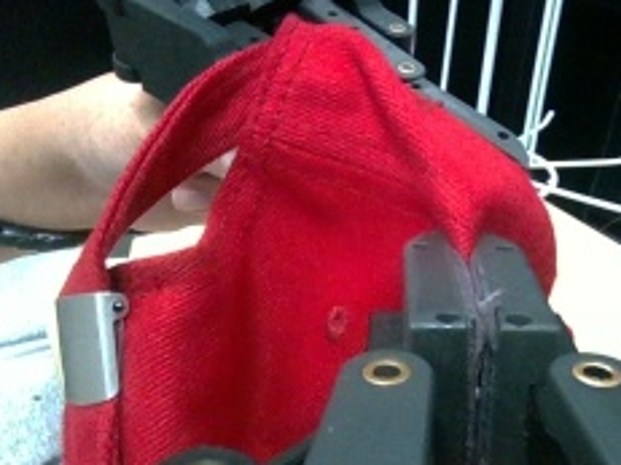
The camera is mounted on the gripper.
Give a pixel on the cap, and its distance along the optical axis in inches. Answer "NOT_FOUND" if you can't see it.
(288, 267), 4.7 inches
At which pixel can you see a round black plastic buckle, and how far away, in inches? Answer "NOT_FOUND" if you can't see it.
NOT_FOUND
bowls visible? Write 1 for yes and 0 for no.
0
Point to a small metal strap buckle, then give the depth in inches. Answer "NOT_FOUND" if you can't see it.
(87, 345), 3.9 inches
